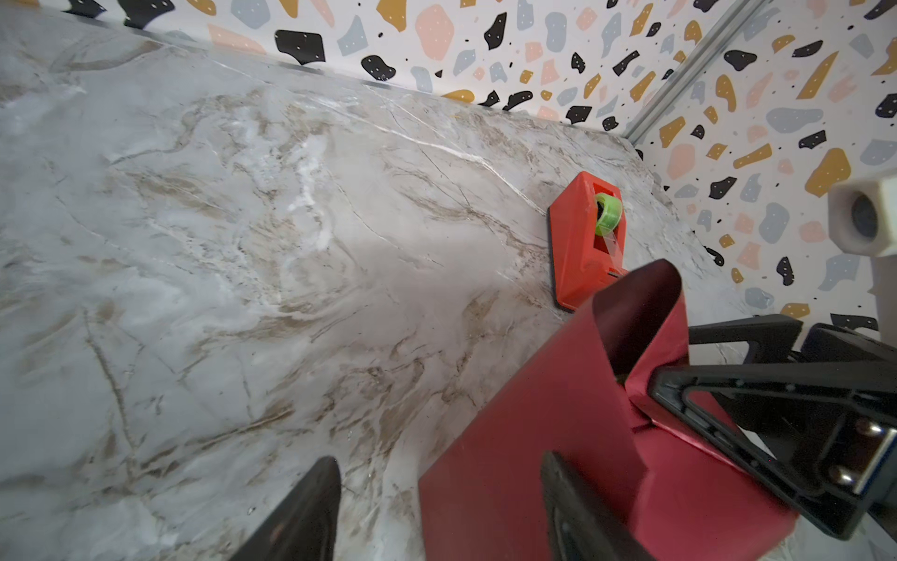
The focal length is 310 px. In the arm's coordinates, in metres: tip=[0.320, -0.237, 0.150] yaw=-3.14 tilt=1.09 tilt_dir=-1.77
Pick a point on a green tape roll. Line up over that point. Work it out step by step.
Green tape roll: at (608, 203)
Going straight down, the gripper lands at: (362, 501)
Error right in the picture ≈ 0.217 m
Error up in the picture ≈ 0.255 m
Picture right, in the arm's axes = (cos(yaw), sin(yaw)) = (cos(-3.14), sin(-3.14)) = (-1.000, -0.002)
Picture up, in the arm's axes = (-sin(yaw), cos(yaw)) = (0.002, -1.000)
Move = error right × picture right + error up × picture up = 0.217 × (-1.000, -0.002) + 0.255 × (0.002, -1.000) = (-0.216, -0.255) m
Target = tip + move = (0.320, -0.237) + (-0.216, -0.255) = (0.104, -0.492) m
Distance to move = √((-0.216)² + (-0.255)²) = 0.334 m
Lined up to begin with (within 0.02 m)? 0.334 ≥ 0.02, so no
